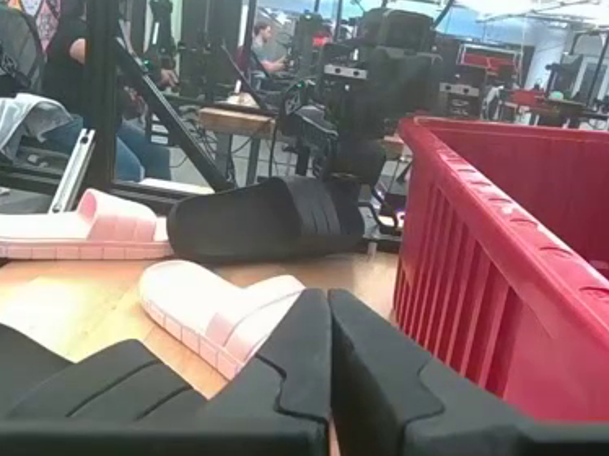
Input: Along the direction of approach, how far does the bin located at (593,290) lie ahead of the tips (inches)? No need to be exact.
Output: I'd say 1in.
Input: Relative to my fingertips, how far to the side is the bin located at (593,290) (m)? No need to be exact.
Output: Close to 0.07m right.
